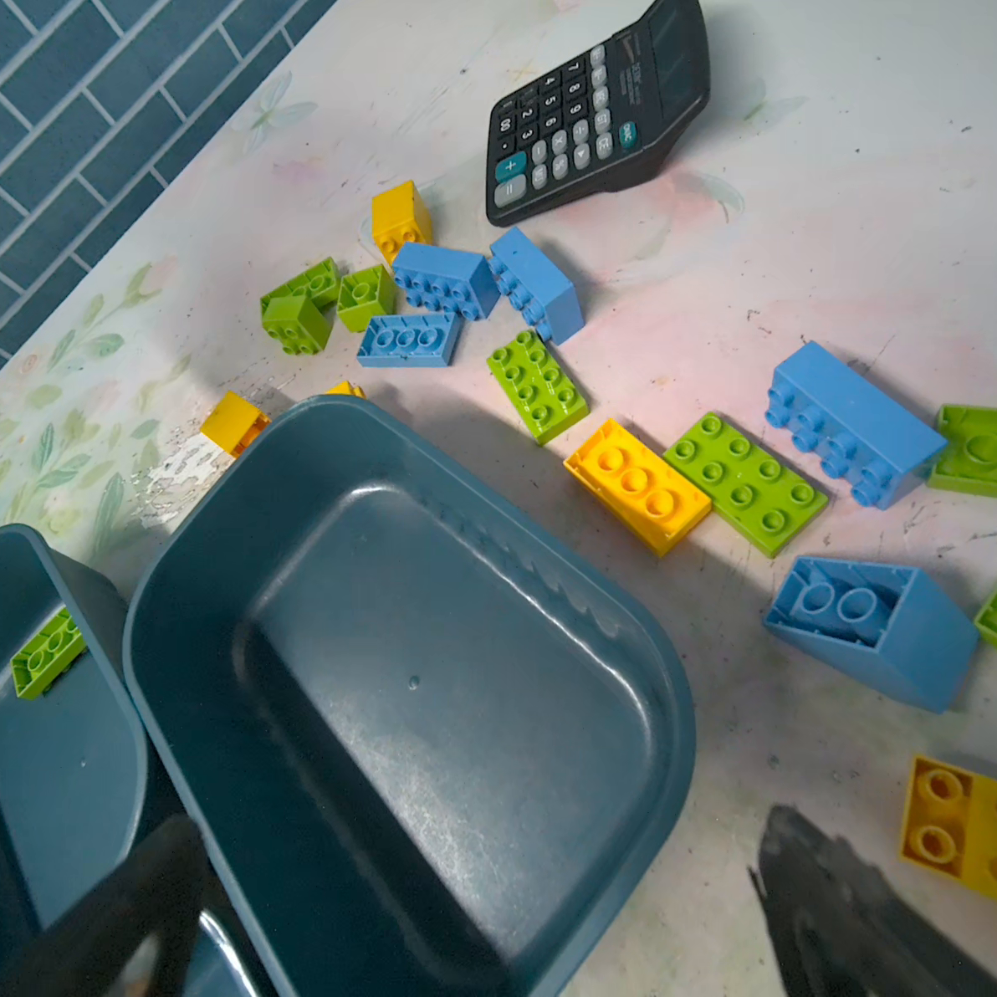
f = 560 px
Input: Viewed from the camera, which direction does the yellow brick at (627,476) move if it trades places with the light blue lego at (872,618): left or right?
Output: Right.
Input: If a tape measure were stretched from the light blue lego at (872,618) to the yellow brick at (627,476), which way would it unroll in the image, left or right?
Output: Left.
Input: If someone wants to set a spoon beside the green brick at (767,500) on the same side as the gripper, which side, right or left, in the camera's view should they use?
Output: Left.
Input: To get the green brick at (767,500) closer to the gripper, should someone slide it left or right in the camera image?
Output: Left.
